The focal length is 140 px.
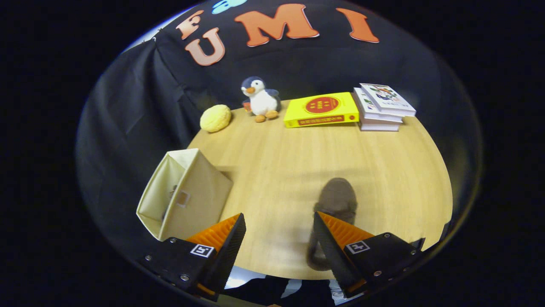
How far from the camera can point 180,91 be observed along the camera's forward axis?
29.74 inches

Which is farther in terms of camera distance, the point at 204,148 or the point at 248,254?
the point at 204,148

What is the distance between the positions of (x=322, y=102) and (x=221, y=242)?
0.532m

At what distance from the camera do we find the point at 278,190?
0.343 meters

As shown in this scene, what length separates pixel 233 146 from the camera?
20.45 inches

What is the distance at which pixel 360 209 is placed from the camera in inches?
9.69

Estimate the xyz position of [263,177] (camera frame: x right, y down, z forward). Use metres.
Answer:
(-0.036, 0.057, 0.383)

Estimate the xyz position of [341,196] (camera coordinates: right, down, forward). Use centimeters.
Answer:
(11.8, 7.7, 22.4)

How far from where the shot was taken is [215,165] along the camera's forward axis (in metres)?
0.477

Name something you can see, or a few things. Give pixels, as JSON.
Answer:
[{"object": "black angular mount", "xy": [179, 260]}]

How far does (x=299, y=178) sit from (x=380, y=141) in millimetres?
285

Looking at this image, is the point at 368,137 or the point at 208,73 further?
the point at 208,73

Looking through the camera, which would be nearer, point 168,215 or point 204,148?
point 168,215

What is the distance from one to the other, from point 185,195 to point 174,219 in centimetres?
6.7

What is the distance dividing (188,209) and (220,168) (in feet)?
0.781

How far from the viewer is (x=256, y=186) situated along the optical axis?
1.215ft

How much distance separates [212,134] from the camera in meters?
0.626

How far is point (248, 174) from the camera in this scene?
0.407m
